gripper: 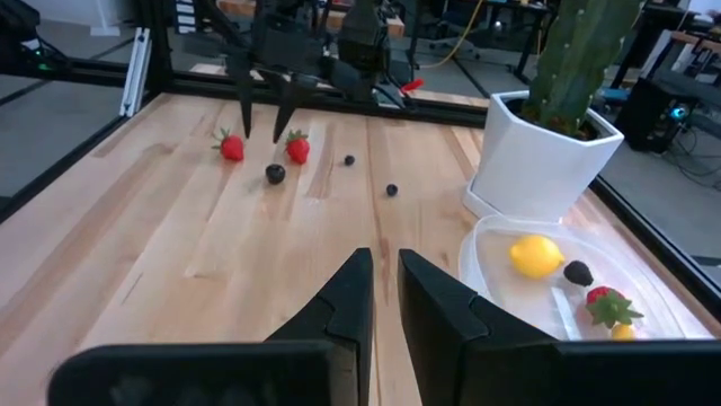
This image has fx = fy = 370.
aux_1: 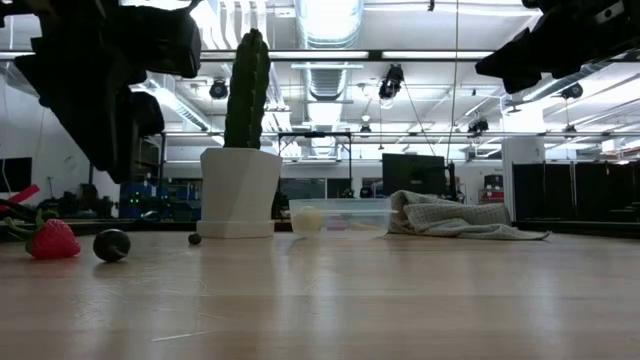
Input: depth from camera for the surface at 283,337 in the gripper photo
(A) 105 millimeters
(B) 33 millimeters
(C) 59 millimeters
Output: (C) 59 millimeters
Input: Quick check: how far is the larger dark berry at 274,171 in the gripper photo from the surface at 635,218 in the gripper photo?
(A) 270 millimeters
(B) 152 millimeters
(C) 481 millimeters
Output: (C) 481 millimeters
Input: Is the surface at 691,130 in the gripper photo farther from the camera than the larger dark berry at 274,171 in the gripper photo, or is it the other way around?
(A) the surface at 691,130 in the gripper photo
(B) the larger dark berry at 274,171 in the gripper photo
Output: (A) the surface at 691,130 in the gripper photo
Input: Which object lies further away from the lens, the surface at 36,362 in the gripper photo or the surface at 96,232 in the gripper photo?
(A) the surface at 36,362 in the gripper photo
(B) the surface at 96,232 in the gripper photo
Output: (B) the surface at 96,232 in the gripper photo
